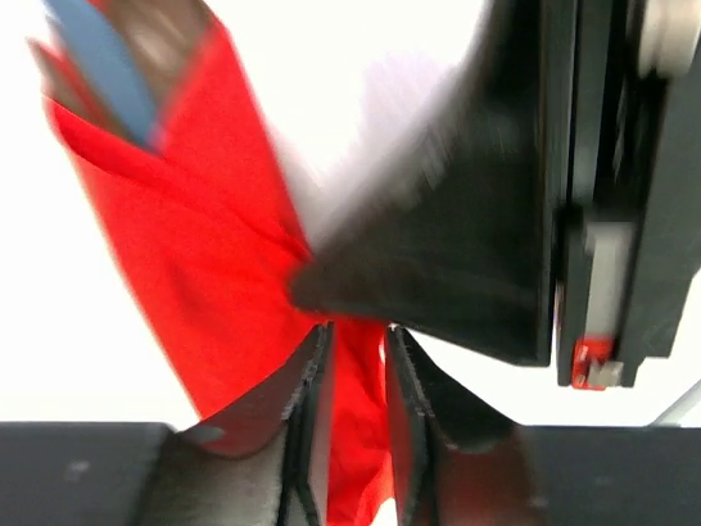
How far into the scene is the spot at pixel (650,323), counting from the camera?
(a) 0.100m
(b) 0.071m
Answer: a
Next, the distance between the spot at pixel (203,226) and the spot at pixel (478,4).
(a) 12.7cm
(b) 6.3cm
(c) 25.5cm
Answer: a
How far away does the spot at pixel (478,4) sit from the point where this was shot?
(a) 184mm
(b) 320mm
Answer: a
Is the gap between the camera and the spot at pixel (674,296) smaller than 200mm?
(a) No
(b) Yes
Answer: b
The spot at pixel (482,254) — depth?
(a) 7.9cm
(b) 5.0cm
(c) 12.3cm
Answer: c
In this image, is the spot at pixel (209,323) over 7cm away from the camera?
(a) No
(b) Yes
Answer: b
